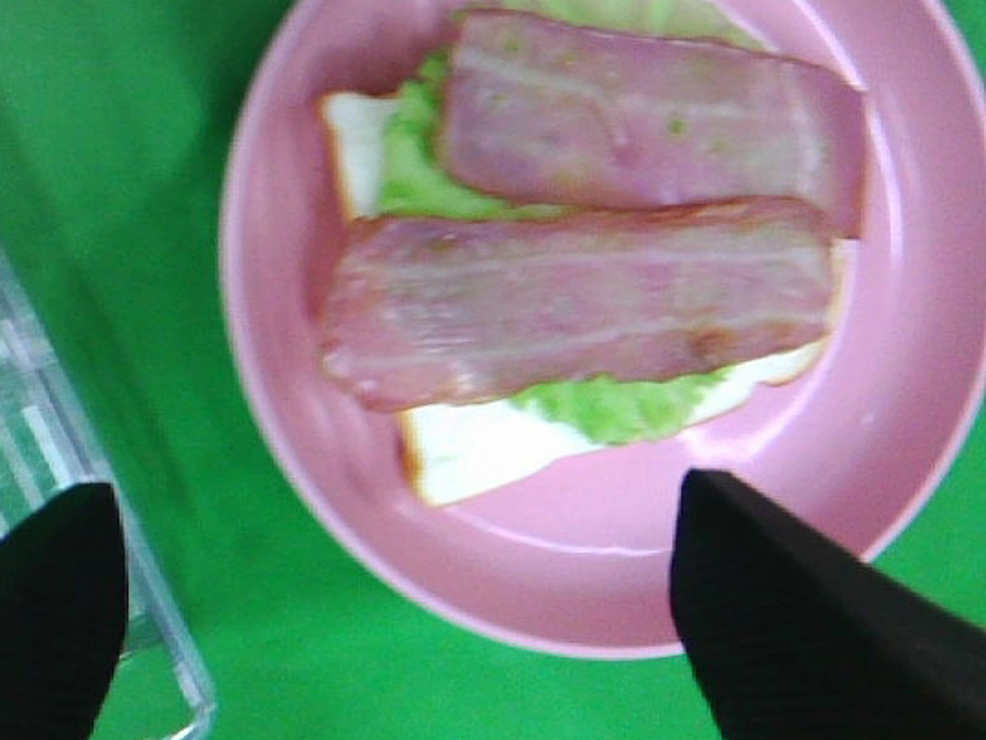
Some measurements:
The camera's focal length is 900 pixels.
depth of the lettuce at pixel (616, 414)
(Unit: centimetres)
Somewhere near 23.6 cm.
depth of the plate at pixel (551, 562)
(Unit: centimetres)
Somewhere near 25.5 cm.
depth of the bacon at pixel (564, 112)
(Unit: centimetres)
Somewhere near 21.6 cm.
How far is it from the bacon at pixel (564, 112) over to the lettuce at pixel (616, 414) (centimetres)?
Somewhere around 7.9 cm.
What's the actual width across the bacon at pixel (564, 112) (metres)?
About 0.040 m.
